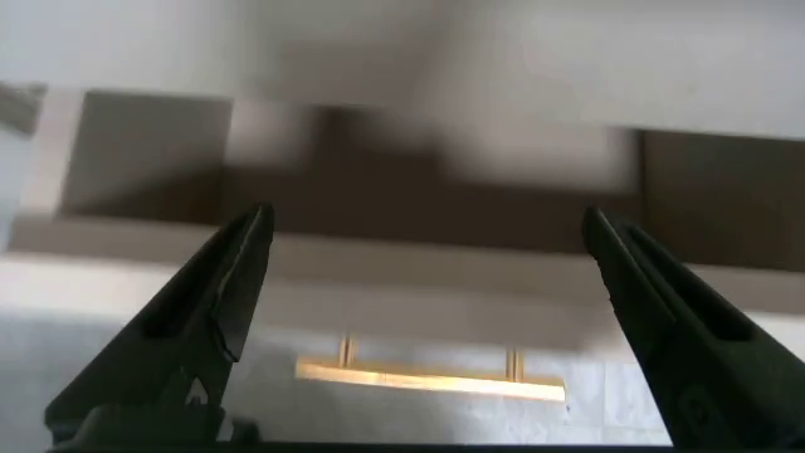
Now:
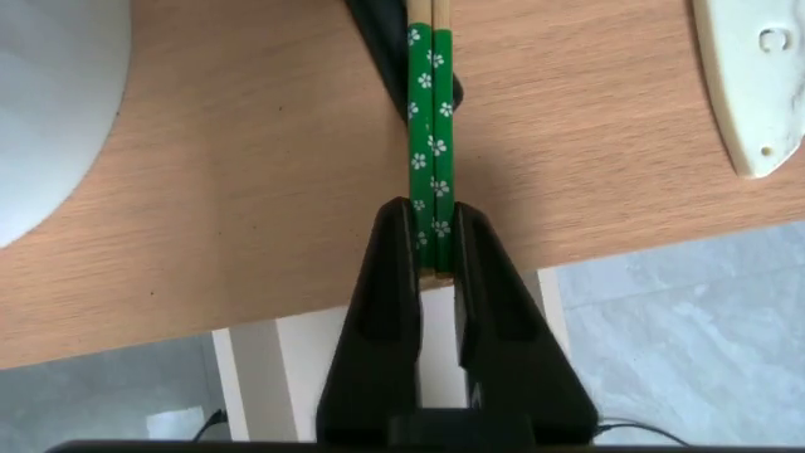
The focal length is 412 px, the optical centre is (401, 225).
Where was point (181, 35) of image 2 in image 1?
out of view
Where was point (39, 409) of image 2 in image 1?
out of view
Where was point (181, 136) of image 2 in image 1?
out of view
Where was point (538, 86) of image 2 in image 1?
out of view
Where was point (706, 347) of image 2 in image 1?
out of view
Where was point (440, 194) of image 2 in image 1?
moved
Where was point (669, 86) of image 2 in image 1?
out of view
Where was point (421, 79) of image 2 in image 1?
out of view
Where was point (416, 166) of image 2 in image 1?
out of view
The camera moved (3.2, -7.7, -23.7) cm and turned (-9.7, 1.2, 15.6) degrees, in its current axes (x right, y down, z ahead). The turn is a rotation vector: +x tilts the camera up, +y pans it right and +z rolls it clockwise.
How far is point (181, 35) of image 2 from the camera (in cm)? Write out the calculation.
Same point in image 1: out of view, so can't triangulate
Depth ≈ 13.6 cm
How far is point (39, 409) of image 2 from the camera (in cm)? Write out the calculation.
Same point in image 1: out of view, so can't triangulate
Depth ≈ 88.5 cm
